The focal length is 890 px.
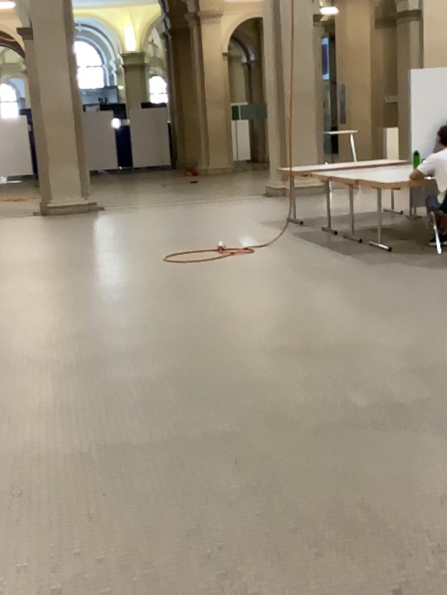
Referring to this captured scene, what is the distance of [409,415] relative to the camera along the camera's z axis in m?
4.39

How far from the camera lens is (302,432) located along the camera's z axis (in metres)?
4.25

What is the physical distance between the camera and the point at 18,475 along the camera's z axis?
396cm

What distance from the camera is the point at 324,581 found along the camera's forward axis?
2.91m

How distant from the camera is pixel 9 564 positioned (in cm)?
315

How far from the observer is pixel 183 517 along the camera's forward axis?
3438mm
